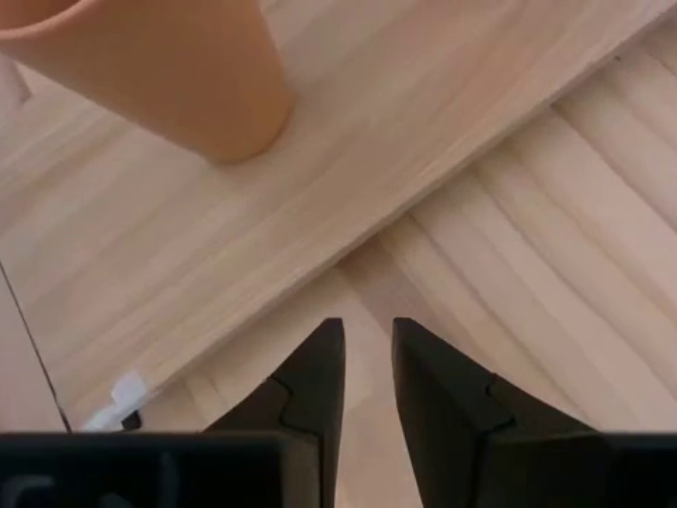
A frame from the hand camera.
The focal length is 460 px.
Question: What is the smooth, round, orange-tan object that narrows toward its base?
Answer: It looks like a plain tapered cup or pot.

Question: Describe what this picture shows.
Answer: A dark two-fingered gripper points toward a pale wooden board on a wood-grain surface, with an orange-tan cup standing on the board.

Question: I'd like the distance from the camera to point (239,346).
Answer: It's 257 millimeters away.

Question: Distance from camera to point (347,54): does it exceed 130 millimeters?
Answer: Yep

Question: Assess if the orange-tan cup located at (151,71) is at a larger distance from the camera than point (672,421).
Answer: Nope

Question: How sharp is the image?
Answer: The image is somewhat soft, with fine details slightly blurred.

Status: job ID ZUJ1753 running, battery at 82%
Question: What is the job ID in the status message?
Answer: ZUJ1753

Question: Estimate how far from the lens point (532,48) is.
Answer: It's roughly 214 millimeters from the lens.

